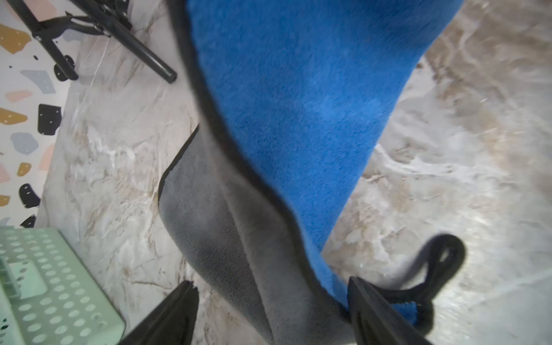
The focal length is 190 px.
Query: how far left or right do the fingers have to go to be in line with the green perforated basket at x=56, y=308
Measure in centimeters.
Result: Just about 24.0 centimetres to the left.
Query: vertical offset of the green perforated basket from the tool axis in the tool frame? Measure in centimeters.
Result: Moving 12.8 centimetres down aligns it.
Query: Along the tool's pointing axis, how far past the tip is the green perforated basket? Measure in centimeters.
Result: The green perforated basket: 6.7 centimetres.
